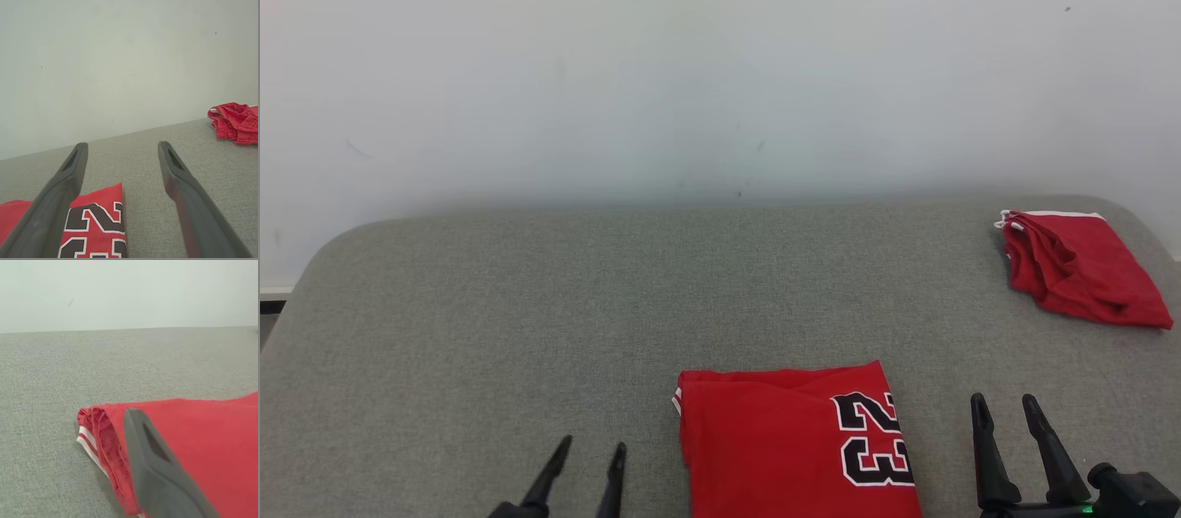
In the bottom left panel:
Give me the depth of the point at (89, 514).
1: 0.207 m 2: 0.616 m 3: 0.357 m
1
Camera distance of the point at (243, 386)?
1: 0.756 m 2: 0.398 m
2
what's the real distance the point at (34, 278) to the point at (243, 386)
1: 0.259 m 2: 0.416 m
2
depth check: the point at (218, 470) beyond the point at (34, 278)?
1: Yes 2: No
2
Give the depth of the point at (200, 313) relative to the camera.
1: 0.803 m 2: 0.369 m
1
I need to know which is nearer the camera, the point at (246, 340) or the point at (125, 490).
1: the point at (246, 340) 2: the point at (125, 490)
2
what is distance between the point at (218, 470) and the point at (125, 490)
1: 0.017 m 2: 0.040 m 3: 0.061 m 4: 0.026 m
3
